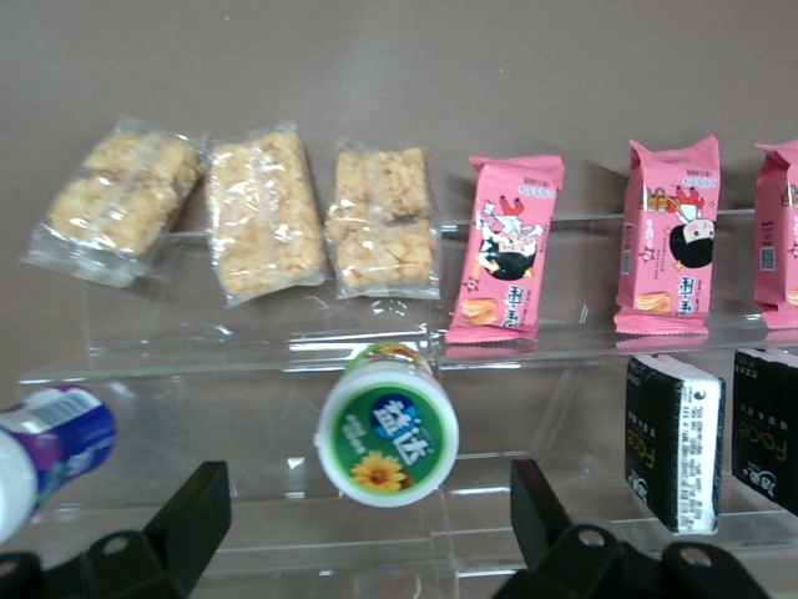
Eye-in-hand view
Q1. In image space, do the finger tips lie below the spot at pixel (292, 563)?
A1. No.

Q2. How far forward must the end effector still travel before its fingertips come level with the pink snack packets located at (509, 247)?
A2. That'd be 5.6 inches.

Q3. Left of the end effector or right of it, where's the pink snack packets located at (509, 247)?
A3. Looks like right.

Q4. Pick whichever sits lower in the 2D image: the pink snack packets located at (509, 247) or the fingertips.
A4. The fingertips are lower in the 2D image.

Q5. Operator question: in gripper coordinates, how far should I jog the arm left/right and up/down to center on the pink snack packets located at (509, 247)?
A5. It's 2.8 inches right and 2.6 inches up in the gripper's frame.

